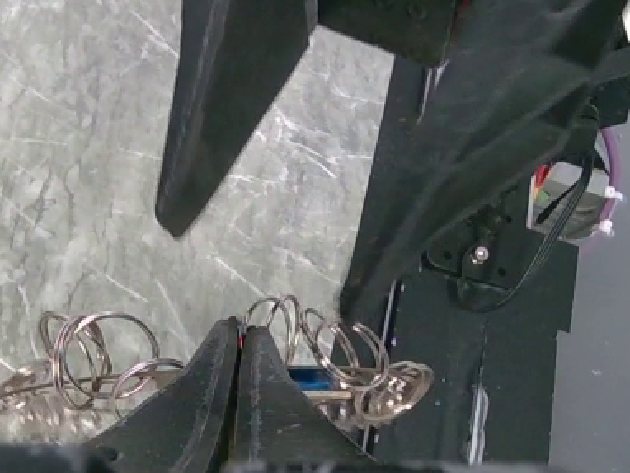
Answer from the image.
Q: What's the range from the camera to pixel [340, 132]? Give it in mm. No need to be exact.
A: Approx. 463mm
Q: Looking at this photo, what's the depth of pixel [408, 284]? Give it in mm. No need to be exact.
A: Approx. 433mm
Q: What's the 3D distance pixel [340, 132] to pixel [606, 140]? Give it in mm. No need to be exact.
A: Approx. 210mm
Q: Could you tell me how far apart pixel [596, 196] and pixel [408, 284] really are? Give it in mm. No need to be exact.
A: Approx. 167mm
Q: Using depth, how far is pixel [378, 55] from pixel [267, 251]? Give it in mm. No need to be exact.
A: Approx. 182mm
